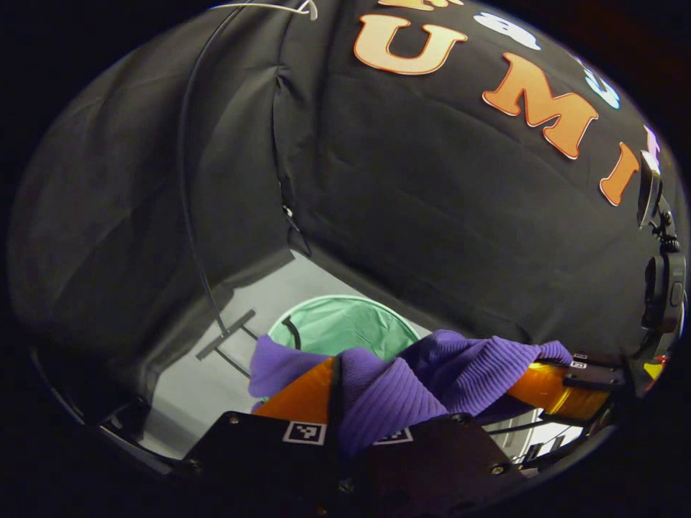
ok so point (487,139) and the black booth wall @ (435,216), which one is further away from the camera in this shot the black booth wall @ (435,216)
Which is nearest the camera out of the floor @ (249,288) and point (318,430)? point (318,430)
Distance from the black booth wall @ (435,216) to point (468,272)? 20.0cm
